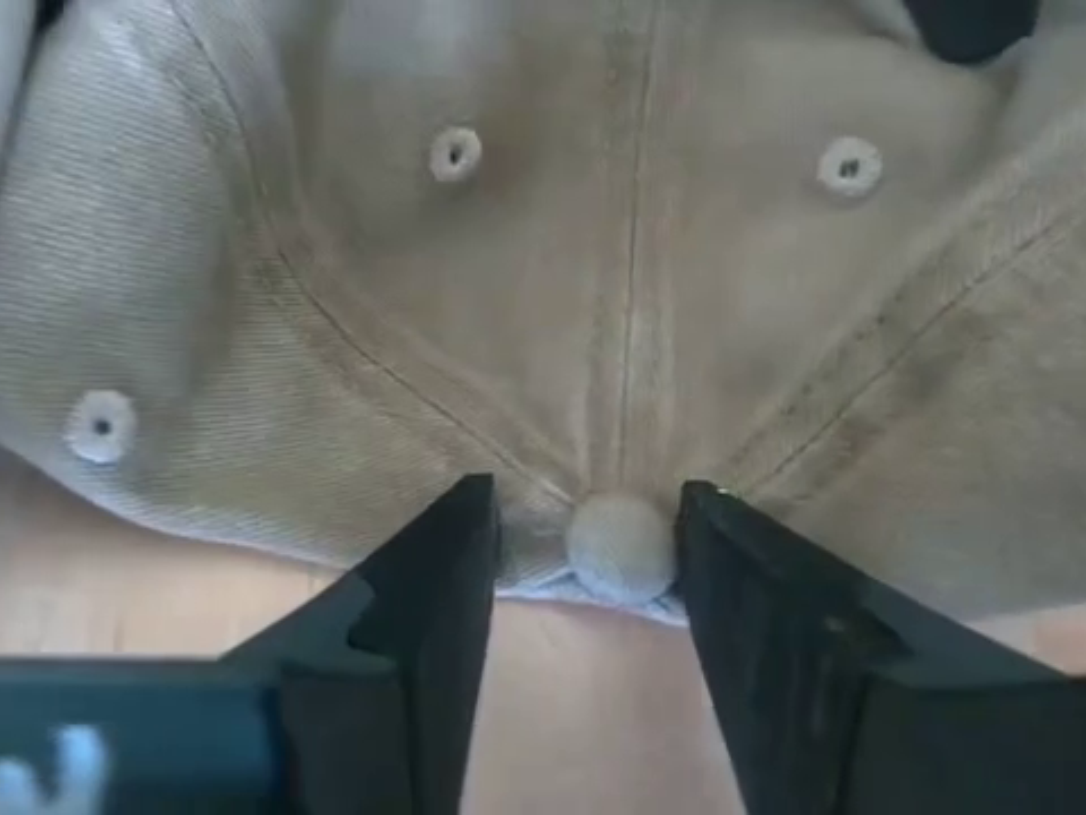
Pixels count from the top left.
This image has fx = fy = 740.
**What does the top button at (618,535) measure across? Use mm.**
Around 14 millimeters, I'd say.

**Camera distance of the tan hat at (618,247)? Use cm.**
11.8 centimeters.

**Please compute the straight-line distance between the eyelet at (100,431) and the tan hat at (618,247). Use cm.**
The distance is about 8.4 centimeters.

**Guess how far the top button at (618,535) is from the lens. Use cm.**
Around 10.0 centimeters.

